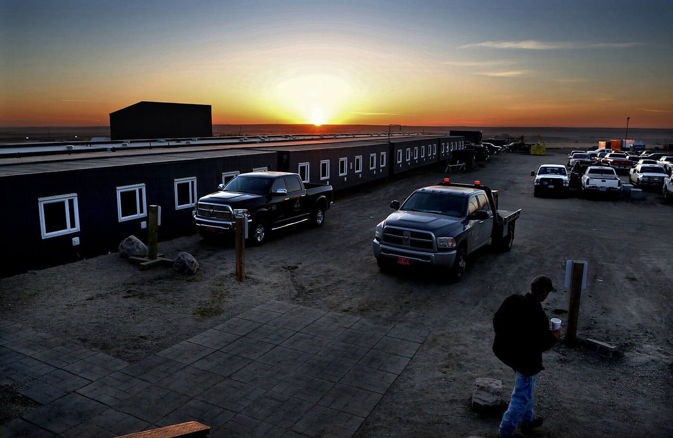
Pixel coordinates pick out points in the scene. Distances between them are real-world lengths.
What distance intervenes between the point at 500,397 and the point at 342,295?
5.11 meters

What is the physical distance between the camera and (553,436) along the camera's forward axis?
5812 millimetres

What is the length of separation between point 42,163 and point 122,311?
8443mm

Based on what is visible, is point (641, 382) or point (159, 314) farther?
point (159, 314)

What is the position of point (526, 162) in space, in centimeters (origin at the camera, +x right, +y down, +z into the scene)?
(2211, -651, 5572)

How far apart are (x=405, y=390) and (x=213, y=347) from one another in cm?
335

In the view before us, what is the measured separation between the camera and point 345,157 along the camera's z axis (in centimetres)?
2936

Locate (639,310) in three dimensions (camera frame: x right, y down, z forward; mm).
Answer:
(6506, 1965, 10305)

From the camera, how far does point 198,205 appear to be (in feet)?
50.3

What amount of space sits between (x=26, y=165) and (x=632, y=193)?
30.6m

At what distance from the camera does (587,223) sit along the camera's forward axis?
68.2 feet

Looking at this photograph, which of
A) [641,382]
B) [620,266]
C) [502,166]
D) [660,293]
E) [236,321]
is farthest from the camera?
[502,166]

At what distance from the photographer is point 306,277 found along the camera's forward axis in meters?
12.3

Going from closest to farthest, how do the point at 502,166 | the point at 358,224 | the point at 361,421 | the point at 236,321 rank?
1. the point at 361,421
2. the point at 236,321
3. the point at 358,224
4. the point at 502,166

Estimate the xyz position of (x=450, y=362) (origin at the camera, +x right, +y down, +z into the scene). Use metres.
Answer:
(1.87, 2.34, 7.86)

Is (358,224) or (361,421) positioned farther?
(358,224)

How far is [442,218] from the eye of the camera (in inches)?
481

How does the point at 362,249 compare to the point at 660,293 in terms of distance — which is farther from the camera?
the point at 362,249

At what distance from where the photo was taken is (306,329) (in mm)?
9047

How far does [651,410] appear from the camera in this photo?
6.45m

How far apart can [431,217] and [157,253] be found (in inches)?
292

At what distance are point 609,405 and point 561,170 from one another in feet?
87.2

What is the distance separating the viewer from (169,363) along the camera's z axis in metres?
7.59
